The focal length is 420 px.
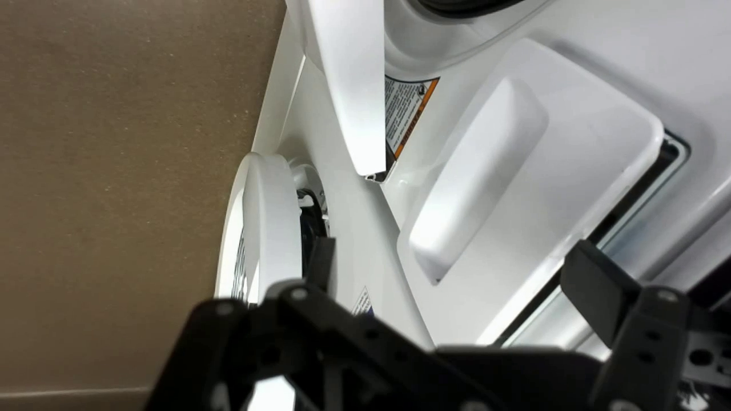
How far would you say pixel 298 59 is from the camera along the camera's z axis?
685 millimetres

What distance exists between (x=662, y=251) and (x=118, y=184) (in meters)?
1.127

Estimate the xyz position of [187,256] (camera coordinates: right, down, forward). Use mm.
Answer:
(-523, 142, 1212)

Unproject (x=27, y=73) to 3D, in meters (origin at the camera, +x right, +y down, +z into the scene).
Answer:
(-0.672, -0.263, 0.826)

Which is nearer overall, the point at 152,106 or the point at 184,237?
the point at 152,106

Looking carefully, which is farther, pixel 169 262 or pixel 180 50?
pixel 169 262

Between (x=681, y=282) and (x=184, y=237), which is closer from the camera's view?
(x=681, y=282)

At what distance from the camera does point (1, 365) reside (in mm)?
1279

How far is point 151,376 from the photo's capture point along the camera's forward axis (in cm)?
151.1

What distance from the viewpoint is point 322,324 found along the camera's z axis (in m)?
0.097

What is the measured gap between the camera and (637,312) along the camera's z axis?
0.101 meters

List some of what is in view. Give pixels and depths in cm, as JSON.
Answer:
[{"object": "detergent tray", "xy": [548, 189], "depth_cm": 16.8}]

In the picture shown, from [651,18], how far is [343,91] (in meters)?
0.141

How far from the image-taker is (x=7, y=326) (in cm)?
119.6

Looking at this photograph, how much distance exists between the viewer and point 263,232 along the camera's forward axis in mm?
409

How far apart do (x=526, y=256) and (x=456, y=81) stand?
0.137 metres

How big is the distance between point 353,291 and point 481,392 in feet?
0.948

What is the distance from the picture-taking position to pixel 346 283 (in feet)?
1.223
